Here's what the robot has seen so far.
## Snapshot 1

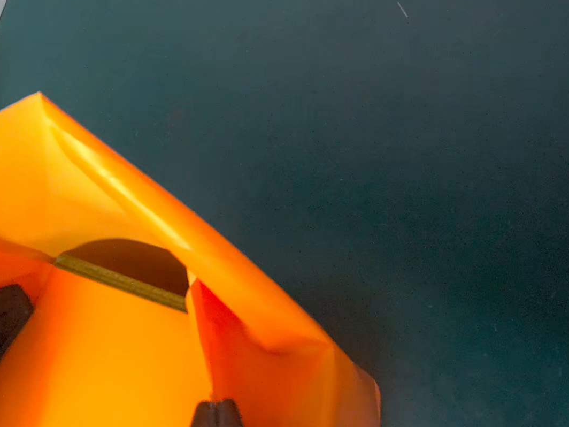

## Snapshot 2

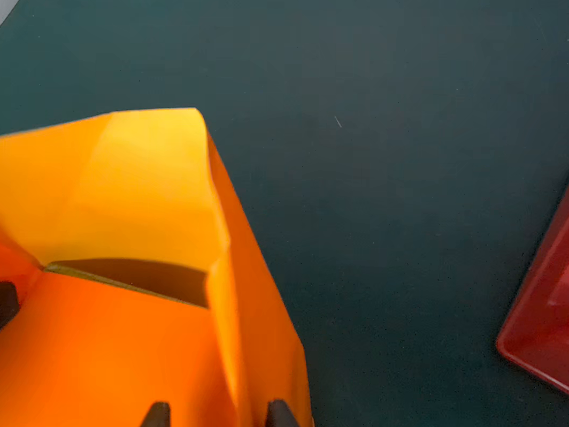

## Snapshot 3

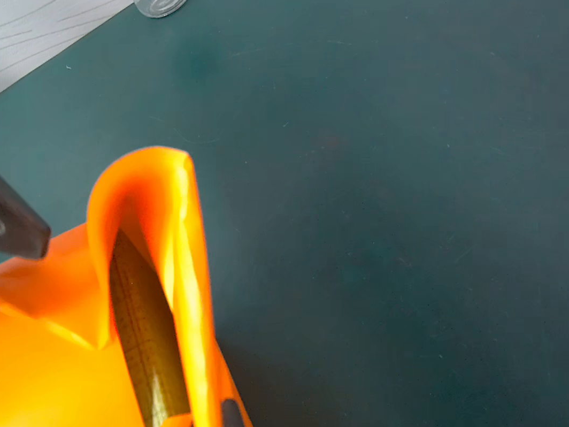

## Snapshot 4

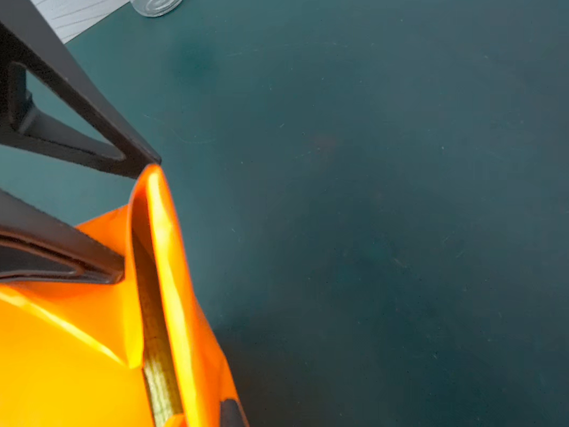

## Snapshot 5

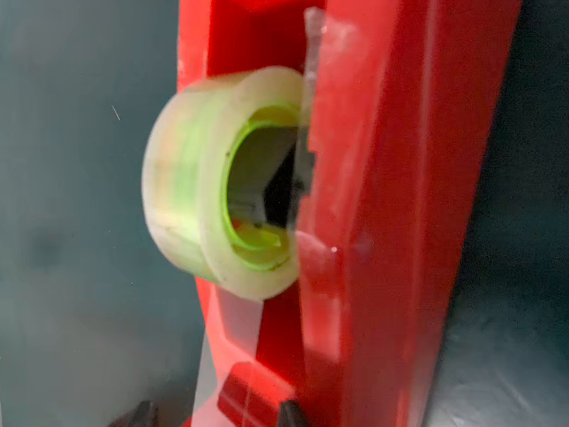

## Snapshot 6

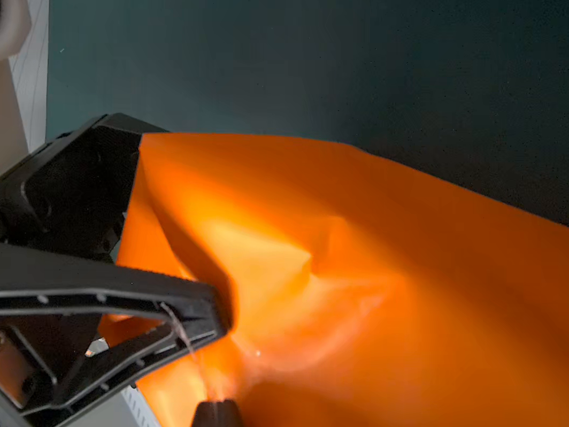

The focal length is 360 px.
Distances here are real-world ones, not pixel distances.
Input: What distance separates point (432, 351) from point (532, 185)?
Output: about 12.6 centimeters
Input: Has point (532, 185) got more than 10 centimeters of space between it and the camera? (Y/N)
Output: Y
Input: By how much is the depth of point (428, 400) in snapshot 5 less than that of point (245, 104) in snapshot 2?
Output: 22.8 centimeters
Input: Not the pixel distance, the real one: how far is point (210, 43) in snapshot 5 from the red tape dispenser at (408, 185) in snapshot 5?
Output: about 5.3 centimeters
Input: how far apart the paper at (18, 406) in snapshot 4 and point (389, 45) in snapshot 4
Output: about 35.3 centimeters
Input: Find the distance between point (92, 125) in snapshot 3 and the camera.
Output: about 38.6 centimeters
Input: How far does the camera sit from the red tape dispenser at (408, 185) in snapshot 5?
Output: about 7.9 centimeters
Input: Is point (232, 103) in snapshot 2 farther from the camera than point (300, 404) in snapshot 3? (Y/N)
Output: Y
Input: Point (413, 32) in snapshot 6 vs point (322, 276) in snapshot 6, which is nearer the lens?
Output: point (322, 276) in snapshot 6
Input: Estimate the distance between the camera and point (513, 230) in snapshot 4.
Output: about 23.9 centimeters
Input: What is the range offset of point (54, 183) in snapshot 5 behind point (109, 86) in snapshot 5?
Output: about 8.3 centimeters
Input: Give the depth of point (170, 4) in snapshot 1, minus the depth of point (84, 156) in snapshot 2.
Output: 23.1 centimeters
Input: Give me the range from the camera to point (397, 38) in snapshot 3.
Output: about 34.0 centimeters
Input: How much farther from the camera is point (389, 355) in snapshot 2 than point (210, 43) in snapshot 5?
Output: 16.2 centimeters
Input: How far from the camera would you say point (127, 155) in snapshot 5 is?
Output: about 23.3 centimeters
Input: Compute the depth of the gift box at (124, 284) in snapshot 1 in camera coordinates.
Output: about 13.0 centimeters
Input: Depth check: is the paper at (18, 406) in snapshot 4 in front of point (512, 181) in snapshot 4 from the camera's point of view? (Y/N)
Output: Y
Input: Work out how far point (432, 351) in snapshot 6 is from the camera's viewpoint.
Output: about 6.9 centimeters
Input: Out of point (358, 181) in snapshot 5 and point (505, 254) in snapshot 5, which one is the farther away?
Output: point (505, 254) in snapshot 5
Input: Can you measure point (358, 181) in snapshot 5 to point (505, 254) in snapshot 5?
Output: about 6.9 centimeters
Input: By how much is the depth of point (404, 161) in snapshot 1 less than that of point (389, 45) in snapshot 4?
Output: 10.3 centimeters
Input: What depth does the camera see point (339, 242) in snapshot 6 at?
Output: about 7.4 centimeters
